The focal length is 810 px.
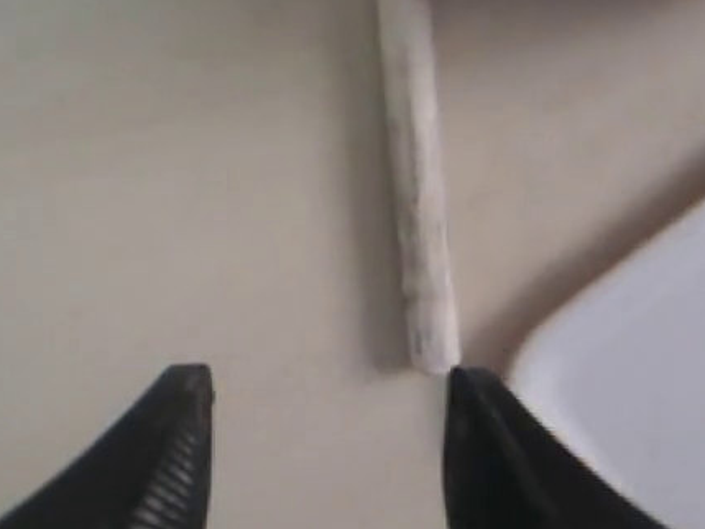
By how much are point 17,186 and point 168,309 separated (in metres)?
0.055

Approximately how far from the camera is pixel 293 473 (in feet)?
0.830

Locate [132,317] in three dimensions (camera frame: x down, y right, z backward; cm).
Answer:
(1.6, -6.5, -23.7)

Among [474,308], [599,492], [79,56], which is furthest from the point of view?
[474,308]

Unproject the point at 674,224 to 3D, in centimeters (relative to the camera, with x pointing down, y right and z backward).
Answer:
(-1.2, 9.2, -23.5)

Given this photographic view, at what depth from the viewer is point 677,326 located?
0.244m

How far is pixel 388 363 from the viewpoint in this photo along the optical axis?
245mm

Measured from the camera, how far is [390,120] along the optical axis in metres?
0.226

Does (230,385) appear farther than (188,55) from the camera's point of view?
Yes

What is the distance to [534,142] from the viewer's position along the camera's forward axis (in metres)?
0.230

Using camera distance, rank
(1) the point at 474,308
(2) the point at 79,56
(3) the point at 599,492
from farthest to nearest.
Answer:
(1) the point at 474,308 → (2) the point at 79,56 → (3) the point at 599,492

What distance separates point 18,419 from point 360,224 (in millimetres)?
118

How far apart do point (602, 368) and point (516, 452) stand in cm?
16.3

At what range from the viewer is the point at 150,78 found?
220mm

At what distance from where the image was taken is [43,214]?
0.228 meters

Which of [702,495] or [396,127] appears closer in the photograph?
[396,127]

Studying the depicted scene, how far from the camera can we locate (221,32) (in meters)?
0.218

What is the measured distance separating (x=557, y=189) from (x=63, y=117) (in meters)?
0.141

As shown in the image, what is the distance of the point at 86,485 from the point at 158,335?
15.9 cm

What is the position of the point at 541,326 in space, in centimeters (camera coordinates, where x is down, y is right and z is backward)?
(1.8, 5.5, -24.1)

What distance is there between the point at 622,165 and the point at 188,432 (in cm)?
17.1

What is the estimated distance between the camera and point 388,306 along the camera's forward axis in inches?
9.48

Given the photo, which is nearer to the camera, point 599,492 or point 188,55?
point 599,492
